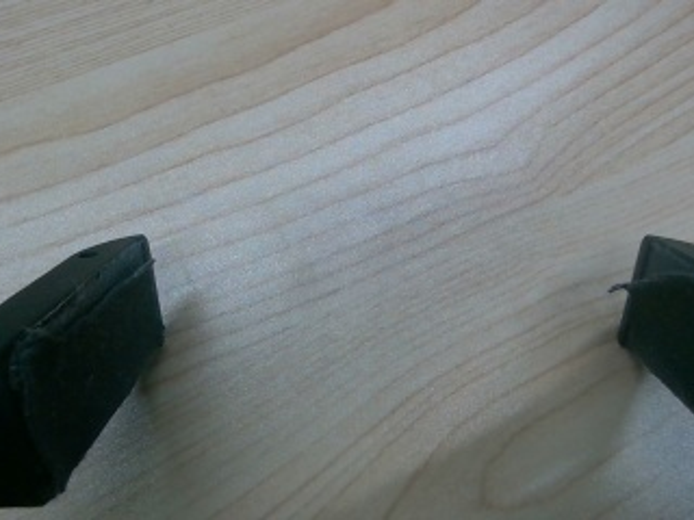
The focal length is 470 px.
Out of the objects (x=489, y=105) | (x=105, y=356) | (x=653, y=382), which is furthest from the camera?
(x=489, y=105)

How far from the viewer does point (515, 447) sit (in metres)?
0.087

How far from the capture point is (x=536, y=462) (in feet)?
0.281

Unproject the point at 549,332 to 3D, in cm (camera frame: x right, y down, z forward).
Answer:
(4.2, 1.5, 9.5)

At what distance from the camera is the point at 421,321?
96 mm

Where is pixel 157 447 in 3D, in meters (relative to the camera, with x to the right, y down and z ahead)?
(-0.035, 0.035, 0.087)

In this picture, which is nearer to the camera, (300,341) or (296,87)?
(300,341)

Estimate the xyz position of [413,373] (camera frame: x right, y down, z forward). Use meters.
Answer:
(0.013, 0.022, 0.092)

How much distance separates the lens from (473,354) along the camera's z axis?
94 mm

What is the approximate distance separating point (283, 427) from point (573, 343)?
0.060 m

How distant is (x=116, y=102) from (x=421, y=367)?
0.099 metres

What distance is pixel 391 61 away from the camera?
4.89 inches

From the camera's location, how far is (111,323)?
0.071 metres

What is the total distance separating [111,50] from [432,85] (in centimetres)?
8.6

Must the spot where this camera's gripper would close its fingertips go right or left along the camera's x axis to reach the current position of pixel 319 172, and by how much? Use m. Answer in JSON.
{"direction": "left", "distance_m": 0.018}

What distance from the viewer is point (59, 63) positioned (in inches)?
4.92

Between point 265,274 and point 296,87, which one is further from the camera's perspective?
point 296,87

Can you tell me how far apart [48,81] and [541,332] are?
0.135 metres

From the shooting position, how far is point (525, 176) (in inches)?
4.33

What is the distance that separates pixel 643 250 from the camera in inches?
3.21

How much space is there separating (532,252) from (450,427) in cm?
4.2

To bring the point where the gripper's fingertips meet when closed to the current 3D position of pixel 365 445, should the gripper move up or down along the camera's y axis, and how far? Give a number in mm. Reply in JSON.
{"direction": "down", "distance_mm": 32}

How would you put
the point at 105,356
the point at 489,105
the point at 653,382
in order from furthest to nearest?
the point at 489,105 > the point at 653,382 > the point at 105,356

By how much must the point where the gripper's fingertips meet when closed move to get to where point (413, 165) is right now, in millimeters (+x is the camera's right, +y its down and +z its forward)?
(4, -24, 0)

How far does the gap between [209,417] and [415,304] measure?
0.151ft

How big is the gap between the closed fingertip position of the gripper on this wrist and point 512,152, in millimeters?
40
